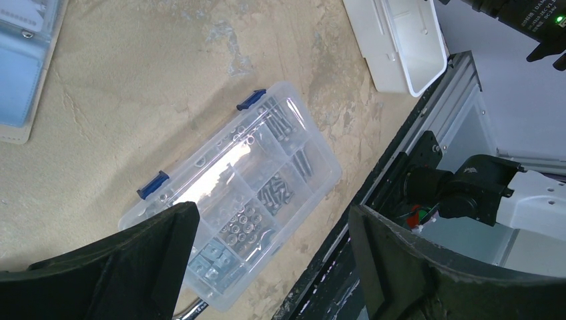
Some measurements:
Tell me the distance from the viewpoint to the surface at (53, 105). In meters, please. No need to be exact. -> ~0.22 meters.
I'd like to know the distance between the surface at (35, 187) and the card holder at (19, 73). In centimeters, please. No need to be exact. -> ~8 centimeters.
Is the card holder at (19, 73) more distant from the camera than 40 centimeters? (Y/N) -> N.
